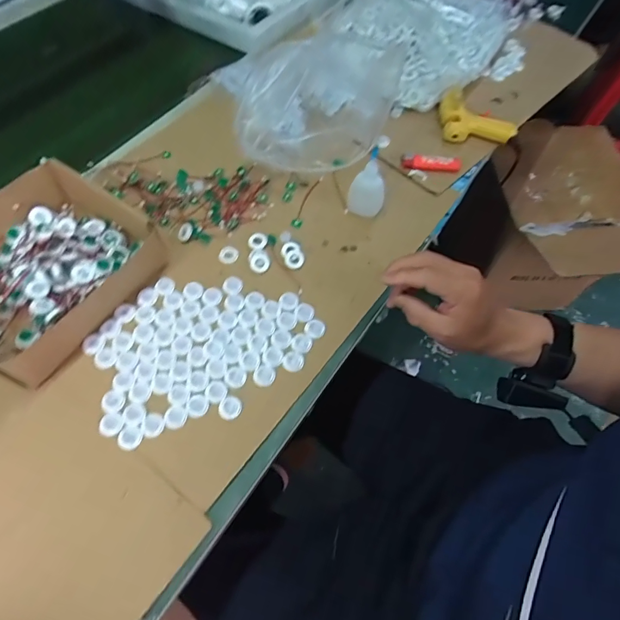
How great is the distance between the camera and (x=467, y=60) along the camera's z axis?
2.273 feet

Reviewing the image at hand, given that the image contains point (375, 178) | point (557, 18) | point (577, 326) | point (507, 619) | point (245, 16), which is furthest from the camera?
point (557, 18)

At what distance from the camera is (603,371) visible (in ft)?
1.484

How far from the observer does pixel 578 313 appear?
1333 mm

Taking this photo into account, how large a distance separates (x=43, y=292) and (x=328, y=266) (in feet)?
1.075

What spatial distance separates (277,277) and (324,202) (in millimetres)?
136

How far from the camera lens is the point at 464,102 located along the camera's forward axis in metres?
0.662

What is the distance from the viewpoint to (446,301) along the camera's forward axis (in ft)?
1.430

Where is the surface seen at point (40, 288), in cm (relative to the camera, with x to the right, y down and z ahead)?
(-29.9, -2.4, 47.4)

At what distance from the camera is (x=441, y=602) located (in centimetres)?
38.1

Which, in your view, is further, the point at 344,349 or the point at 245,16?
the point at 245,16

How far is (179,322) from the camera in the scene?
485mm

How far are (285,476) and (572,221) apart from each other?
894mm

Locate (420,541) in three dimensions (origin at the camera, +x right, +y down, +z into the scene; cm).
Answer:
(11.8, 24.8, 45.6)

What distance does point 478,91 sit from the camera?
2.255ft

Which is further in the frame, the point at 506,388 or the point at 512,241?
the point at 512,241

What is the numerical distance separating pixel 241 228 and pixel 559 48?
2.315ft

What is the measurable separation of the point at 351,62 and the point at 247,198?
241 mm

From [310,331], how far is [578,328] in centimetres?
29.2

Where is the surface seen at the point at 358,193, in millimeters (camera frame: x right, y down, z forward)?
(63, -149, 548)

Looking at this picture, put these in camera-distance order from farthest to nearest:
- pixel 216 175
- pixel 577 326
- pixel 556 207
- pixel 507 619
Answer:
pixel 556 207 → pixel 216 175 → pixel 577 326 → pixel 507 619

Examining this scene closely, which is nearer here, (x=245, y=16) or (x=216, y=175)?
(x=216, y=175)

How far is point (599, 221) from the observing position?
97.7 centimetres
